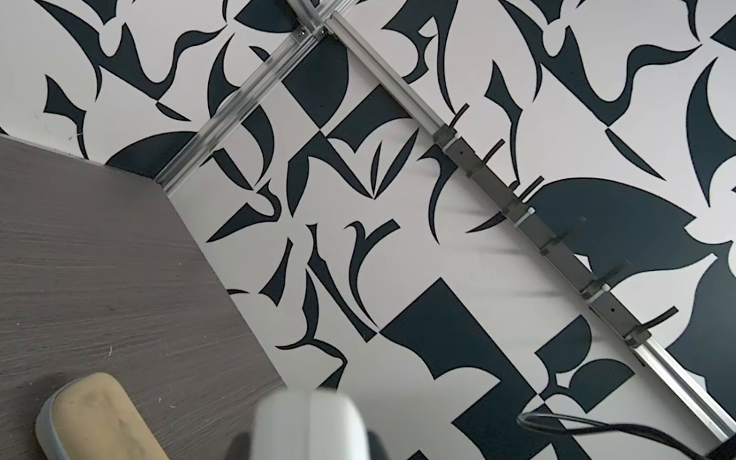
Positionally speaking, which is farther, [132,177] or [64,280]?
[132,177]

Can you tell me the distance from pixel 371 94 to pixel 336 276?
31.1 centimetres

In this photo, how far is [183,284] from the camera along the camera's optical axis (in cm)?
72.1

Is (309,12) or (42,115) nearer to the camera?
(42,115)

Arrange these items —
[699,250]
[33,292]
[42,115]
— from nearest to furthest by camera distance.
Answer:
[33,292], [42,115], [699,250]

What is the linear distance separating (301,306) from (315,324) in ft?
0.132

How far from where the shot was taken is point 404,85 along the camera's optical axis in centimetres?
83.5

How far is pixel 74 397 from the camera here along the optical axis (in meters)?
0.371

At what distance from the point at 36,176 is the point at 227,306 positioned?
13.60 inches

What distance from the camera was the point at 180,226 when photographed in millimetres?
838

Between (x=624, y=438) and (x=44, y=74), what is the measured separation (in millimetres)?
916

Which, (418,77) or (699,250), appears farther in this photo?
(418,77)

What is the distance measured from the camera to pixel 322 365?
0.851 meters

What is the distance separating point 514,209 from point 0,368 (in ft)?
2.201

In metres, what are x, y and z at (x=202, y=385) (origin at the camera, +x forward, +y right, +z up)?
(0.599, -0.209, -0.179)

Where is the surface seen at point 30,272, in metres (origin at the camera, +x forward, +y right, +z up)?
(0.463, -0.348, -0.041)

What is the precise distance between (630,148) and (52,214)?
810 mm

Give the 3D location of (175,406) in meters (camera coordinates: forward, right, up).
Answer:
(0.531, -0.215, -0.181)

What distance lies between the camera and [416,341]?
0.823 meters

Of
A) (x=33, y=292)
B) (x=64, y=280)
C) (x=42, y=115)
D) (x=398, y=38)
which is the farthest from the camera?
(x=398, y=38)

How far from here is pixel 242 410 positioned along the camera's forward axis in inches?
25.21

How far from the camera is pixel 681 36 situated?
30.72 inches

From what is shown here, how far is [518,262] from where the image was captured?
0.800 meters
